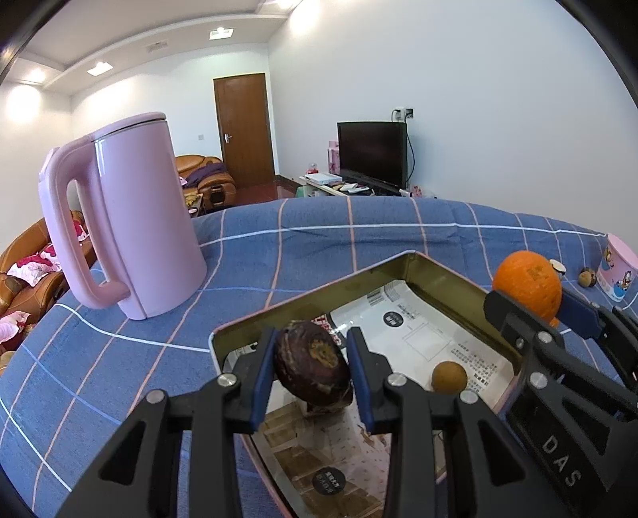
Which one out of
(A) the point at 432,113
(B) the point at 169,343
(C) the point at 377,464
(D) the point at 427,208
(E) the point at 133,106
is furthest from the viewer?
(E) the point at 133,106

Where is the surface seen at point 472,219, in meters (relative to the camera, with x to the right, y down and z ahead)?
(0.222, -0.074, 0.280)

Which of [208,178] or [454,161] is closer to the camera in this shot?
[454,161]

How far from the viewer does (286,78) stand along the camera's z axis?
263.6cm

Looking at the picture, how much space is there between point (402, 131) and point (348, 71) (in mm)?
1008

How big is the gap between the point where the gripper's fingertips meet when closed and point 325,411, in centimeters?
5.4

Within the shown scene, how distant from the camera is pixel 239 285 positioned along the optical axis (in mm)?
276

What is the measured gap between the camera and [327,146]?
2.362 m

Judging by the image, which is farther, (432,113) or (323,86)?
(323,86)

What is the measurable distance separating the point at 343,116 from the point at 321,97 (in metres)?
0.502

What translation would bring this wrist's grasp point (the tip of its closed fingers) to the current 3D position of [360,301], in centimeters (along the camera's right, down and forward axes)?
(4.5, -0.8, 9.1)

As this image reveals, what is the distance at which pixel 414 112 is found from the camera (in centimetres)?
123.8

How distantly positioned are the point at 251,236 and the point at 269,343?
0.238 meters

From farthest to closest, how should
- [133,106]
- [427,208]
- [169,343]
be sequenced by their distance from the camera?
1. [133,106]
2. [427,208]
3. [169,343]

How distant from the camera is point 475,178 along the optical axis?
104.2 cm

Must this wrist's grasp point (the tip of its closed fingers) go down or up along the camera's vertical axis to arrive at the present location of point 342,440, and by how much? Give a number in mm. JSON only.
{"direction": "down", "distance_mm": 71}

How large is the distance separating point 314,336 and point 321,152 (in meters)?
2.772

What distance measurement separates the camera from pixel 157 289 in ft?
0.752

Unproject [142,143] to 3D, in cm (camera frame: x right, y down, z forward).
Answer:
(-16.1, -12.3, 16.6)

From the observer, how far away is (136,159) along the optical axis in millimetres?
167

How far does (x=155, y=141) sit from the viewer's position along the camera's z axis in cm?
17.9

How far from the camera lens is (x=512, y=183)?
84.0 cm

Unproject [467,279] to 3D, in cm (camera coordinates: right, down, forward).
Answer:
(13.3, 0.6, 17.8)

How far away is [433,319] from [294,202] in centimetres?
22.9

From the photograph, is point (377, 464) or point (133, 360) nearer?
point (377, 464)

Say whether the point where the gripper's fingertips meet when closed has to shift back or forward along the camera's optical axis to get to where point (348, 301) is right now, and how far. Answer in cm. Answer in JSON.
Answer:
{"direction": "forward", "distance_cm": 8.4}

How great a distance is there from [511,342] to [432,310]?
0.140 meters
